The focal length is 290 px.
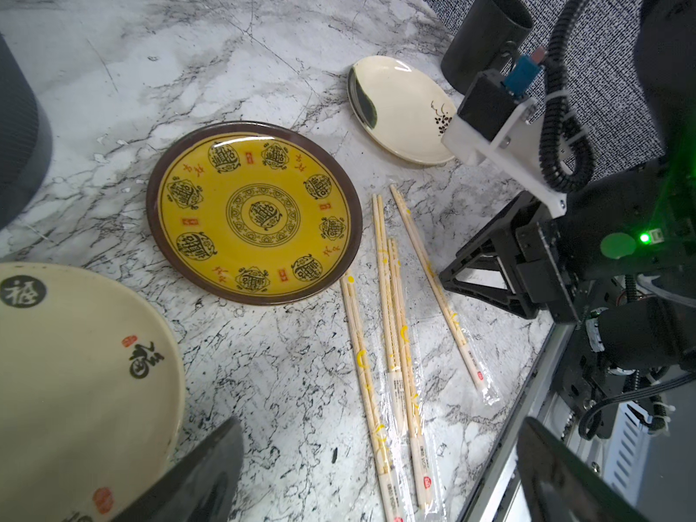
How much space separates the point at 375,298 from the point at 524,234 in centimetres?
12.1

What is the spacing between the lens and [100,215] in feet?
0.662

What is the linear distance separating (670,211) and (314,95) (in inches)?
11.56

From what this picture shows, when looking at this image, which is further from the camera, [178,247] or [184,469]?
[178,247]

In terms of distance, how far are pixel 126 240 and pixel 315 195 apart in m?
0.132

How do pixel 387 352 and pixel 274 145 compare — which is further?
pixel 274 145

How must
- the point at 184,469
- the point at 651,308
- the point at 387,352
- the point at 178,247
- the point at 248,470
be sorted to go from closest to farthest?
the point at 184,469 → the point at 248,470 → the point at 178,247 → the point at 387,352 → the point at 651,308

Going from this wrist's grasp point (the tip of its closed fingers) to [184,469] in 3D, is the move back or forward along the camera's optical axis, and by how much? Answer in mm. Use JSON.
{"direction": "back", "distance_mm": 20}

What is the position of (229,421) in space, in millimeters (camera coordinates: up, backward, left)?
(-48, -96, 37)

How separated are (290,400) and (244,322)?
0.187 feet

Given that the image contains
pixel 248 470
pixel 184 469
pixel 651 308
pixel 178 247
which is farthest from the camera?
pixel 651 308

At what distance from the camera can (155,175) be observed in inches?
8.12

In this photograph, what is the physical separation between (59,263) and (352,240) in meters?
0.178

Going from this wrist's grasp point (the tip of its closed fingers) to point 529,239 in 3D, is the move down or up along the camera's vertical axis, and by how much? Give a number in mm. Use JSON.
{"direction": "up", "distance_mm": 63}

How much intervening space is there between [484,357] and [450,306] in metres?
0.052

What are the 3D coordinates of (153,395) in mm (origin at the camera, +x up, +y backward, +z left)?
(-68, -168, 104)

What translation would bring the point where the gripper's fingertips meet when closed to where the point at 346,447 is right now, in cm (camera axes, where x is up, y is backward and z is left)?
(-6.3, -9.7, 0.9)

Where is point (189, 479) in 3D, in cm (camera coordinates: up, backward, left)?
(-5.0, -7.4, 3.8)

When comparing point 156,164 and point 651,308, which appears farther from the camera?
point 651,308

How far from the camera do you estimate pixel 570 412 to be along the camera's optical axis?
0.840ft

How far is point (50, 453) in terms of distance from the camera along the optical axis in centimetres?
15.0

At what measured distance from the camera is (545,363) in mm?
269

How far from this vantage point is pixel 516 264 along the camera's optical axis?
0.166 metres

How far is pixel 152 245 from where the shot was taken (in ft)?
0.670

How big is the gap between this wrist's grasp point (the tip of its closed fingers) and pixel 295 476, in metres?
0.115

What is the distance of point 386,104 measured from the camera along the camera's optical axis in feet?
1.097

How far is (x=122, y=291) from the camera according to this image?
17.3 cm
